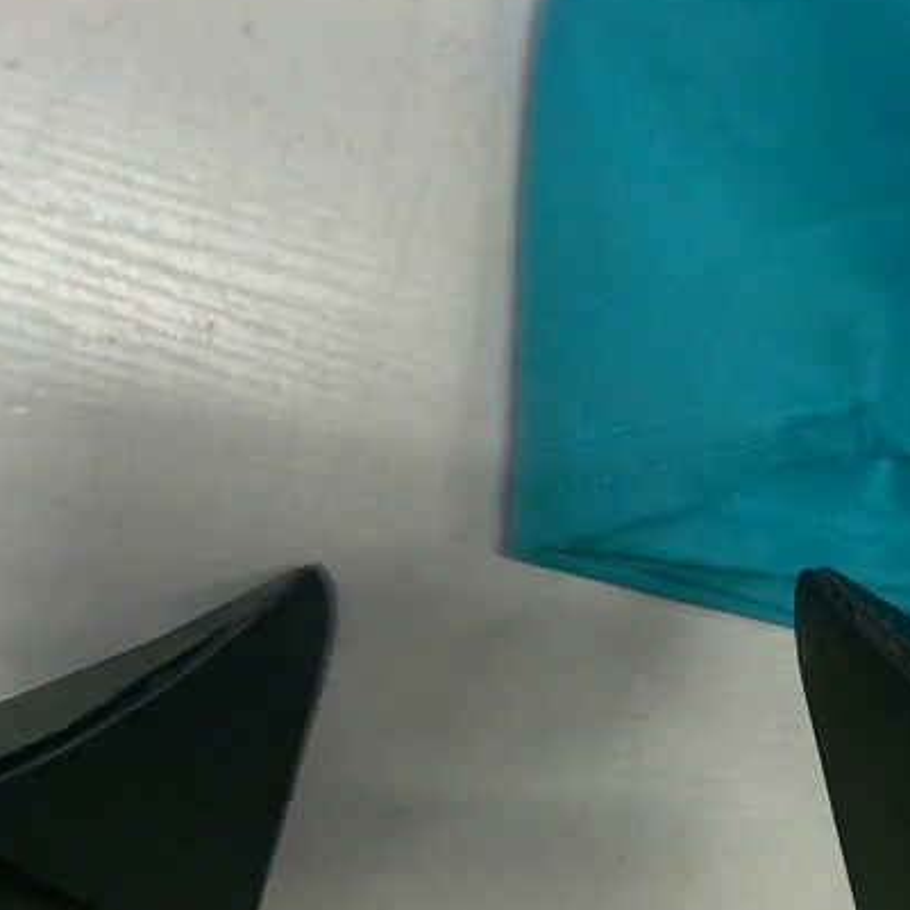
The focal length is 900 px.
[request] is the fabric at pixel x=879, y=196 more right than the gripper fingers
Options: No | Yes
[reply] Yes
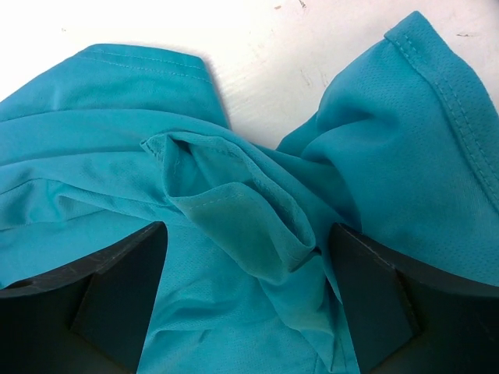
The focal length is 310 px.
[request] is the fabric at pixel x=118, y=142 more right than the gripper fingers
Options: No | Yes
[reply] No
